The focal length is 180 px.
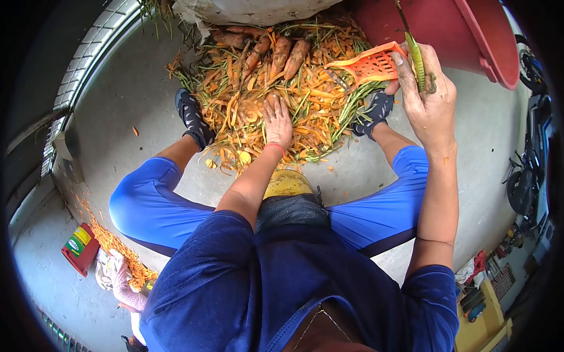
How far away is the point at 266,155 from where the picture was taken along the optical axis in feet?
1.448

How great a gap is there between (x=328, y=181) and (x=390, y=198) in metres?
0.472

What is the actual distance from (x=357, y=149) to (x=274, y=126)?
1.381ft

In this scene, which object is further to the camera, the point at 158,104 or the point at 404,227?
the point at 158,104

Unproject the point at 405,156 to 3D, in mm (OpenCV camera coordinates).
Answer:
(304, -49, 368)

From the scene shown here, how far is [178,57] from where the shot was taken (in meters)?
0.525

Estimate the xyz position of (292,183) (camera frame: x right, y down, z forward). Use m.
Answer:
(0.040, 0.029, 0.675)

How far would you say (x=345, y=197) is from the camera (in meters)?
0.866

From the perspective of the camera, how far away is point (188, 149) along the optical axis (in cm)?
48.8

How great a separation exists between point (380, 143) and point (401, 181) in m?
0.196

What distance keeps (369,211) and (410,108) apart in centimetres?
27.8

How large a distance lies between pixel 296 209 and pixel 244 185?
0.122 meters

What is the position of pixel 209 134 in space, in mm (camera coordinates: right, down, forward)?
(-267, -152, 624)

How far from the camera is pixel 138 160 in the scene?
73.8 centimetres

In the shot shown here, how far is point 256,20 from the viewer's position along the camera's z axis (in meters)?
0.359

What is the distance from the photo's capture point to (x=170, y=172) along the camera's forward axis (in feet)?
1.236

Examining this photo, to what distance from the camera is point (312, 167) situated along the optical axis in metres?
0.780

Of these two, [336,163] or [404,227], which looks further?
[336,163]

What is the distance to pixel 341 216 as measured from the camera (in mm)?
411

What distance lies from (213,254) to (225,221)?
0.242 feet
